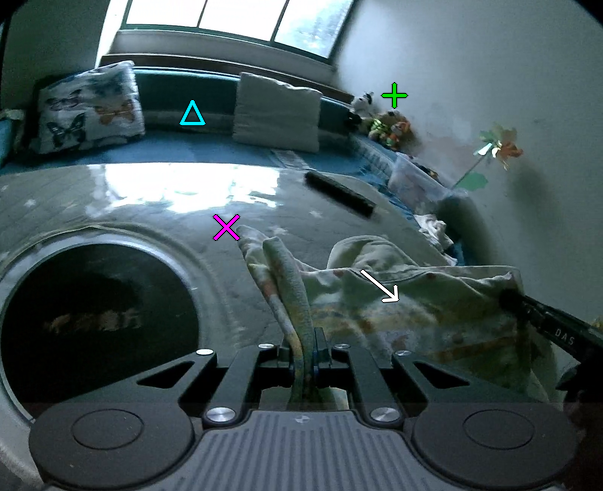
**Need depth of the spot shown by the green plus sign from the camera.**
It's 1.89 m away.

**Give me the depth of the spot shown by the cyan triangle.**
Estimated at 1.53 m.

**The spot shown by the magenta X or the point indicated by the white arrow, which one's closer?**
The point indicated by the white arrow, I think.

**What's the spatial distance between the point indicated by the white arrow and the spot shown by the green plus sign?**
Just about 2.17 m.

